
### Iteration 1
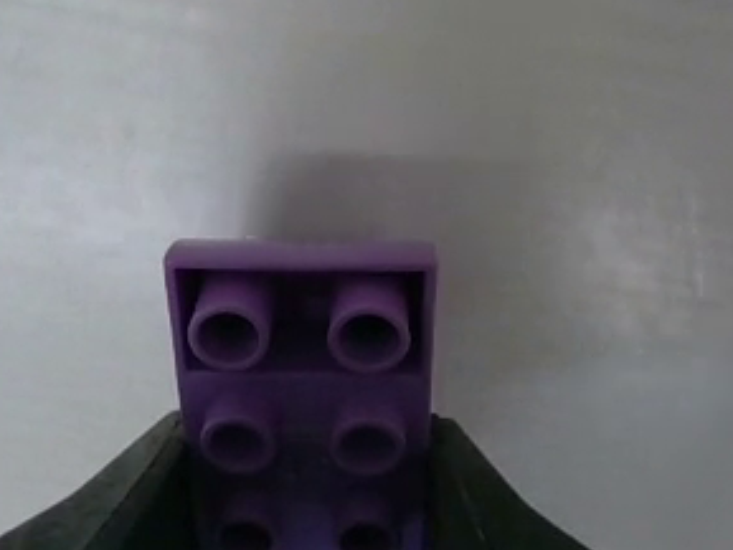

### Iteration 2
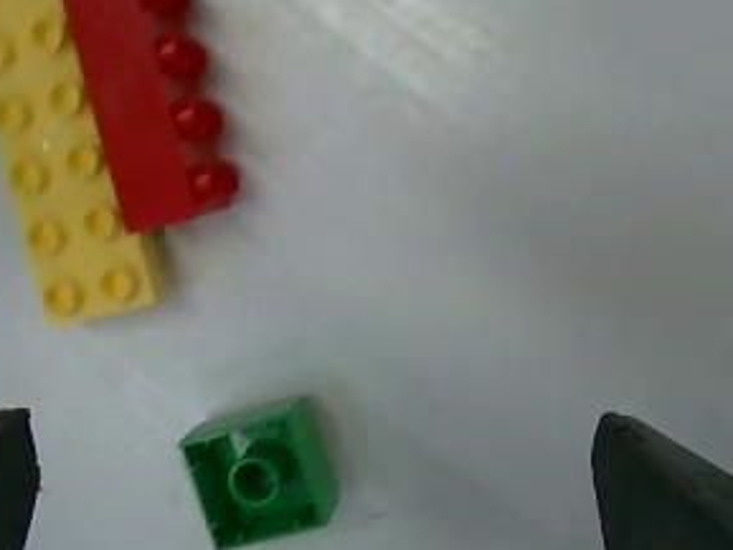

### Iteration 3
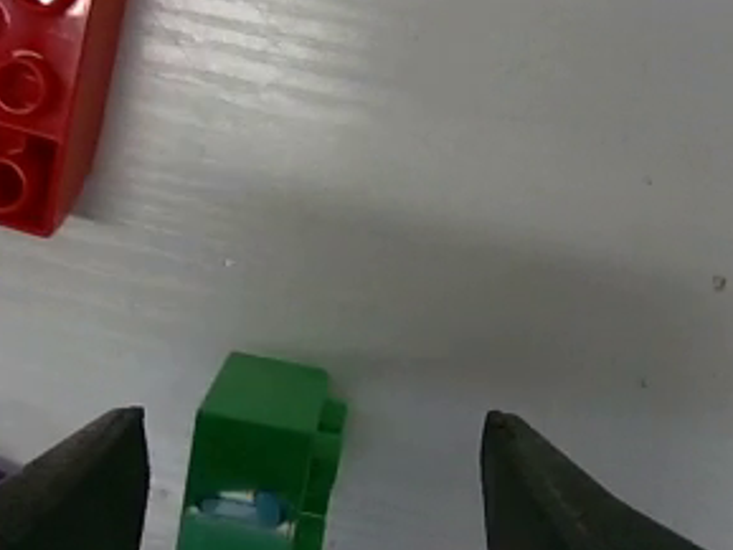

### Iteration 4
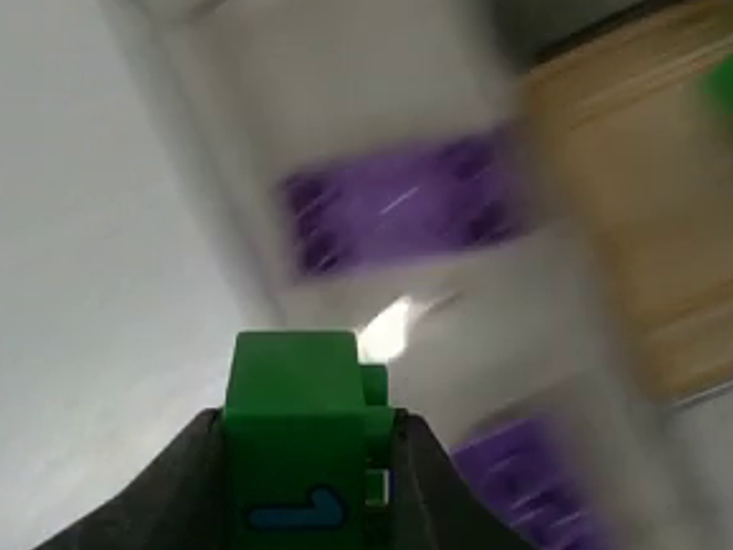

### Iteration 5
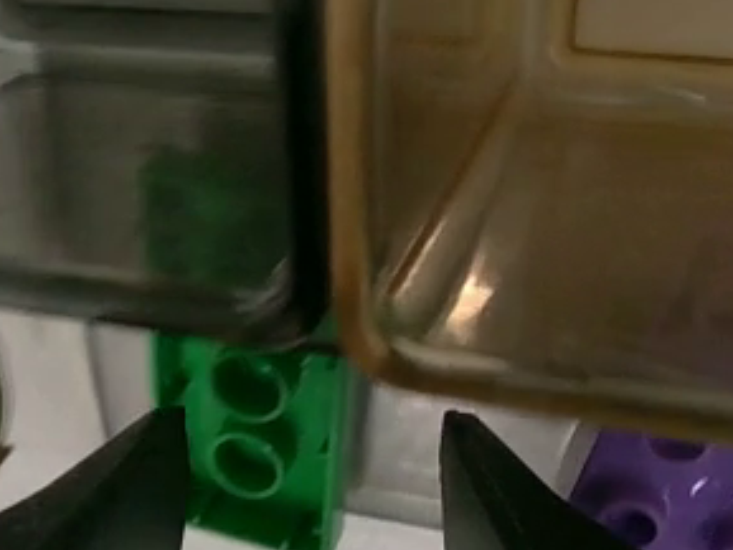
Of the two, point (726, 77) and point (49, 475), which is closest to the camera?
Point (726, 77)

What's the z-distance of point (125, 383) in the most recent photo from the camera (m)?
About 0.180 m

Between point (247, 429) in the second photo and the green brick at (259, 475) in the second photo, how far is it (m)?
About 0.015 m

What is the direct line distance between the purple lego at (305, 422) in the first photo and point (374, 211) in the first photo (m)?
About 0.036 m

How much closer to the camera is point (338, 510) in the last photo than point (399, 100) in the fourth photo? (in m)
0.128 m

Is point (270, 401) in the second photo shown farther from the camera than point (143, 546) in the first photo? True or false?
True

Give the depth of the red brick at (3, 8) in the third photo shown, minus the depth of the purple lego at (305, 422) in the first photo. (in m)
0.029 m

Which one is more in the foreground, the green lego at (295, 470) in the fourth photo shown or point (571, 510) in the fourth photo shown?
The green lego at (295, 470) in the fourth photo shown

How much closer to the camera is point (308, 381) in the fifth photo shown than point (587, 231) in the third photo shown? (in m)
0.027 m

